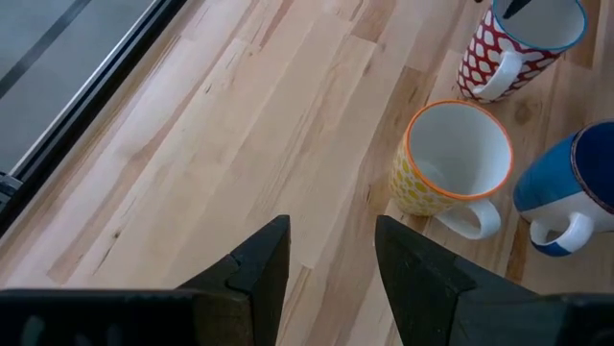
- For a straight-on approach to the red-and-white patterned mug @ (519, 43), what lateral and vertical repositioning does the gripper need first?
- 17.8 centimeters right and 7.2 centimeters up
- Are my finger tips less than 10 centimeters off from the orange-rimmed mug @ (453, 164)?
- no
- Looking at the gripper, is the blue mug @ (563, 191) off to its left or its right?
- right
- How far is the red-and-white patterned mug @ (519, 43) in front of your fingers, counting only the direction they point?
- 20.3 centimeters
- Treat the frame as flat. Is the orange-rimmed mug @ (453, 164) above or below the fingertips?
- above
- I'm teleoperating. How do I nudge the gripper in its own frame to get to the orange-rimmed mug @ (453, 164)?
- 13.6 centimeters right, 4.2 centimeters down and 20.4 centimeters forward
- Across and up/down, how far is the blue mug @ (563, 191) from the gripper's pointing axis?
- 20.1 centimeters right and 4.4 centimeters down
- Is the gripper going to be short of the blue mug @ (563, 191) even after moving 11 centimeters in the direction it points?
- yes
